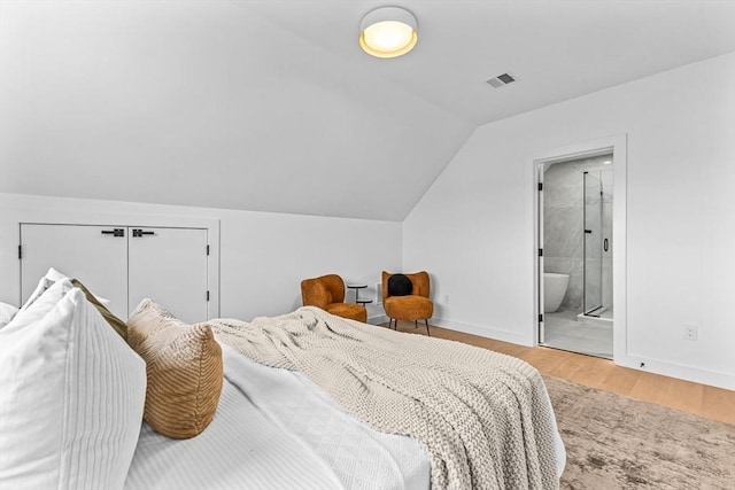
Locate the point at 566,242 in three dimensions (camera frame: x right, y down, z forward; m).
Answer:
(2.58, -0.03, 4.50)

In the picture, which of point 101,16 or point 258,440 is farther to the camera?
point 101,16

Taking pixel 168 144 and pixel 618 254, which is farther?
pixel 618 254

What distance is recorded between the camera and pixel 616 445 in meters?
1.92

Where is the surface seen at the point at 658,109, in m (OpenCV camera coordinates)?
(2.55, -1.19, 3.04)

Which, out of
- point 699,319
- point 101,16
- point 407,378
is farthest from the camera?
point 699,319

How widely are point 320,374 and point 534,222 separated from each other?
3250 mm

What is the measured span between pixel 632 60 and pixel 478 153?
5.60ft

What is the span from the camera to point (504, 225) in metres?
4.04

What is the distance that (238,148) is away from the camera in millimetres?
2973

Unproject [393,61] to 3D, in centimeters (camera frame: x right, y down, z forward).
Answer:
(21, -147, 278)

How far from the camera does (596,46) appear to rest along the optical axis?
102 inches

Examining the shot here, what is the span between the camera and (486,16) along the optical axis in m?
2.22

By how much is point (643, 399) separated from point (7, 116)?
4577mm

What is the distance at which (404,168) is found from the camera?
13.9ft

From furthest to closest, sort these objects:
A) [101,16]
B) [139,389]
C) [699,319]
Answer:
[699,319], [101,16], [139,389]

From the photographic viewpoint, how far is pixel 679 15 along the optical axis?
7.41ft

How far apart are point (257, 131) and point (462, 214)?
2.69m

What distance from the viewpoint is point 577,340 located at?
3922mm

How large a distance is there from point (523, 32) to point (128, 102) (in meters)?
2.72

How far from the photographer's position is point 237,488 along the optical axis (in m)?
0.77

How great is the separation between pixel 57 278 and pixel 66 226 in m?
1.74

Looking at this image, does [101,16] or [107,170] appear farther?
[107,170]
